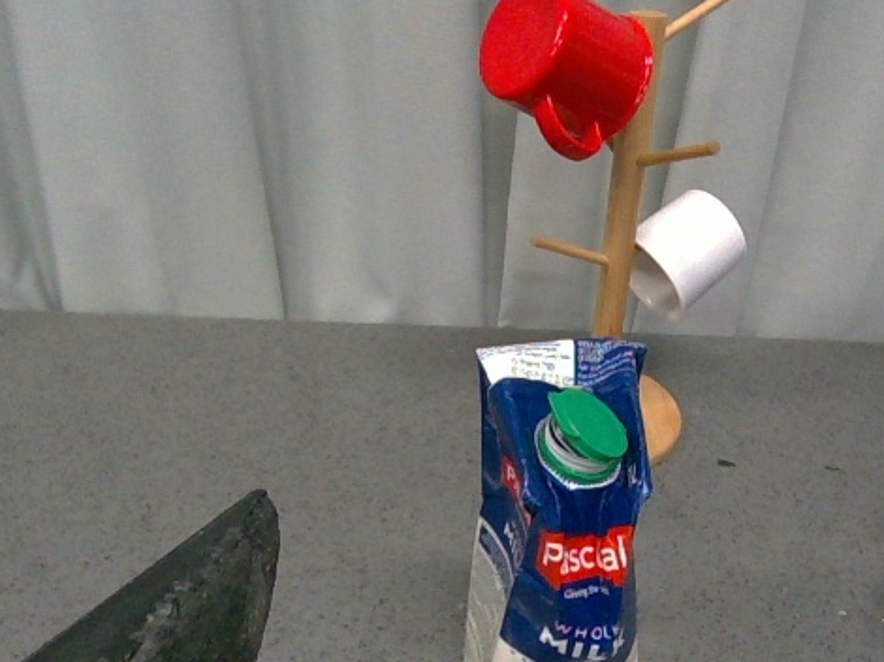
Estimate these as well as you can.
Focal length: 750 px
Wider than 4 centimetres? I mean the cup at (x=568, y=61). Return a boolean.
true

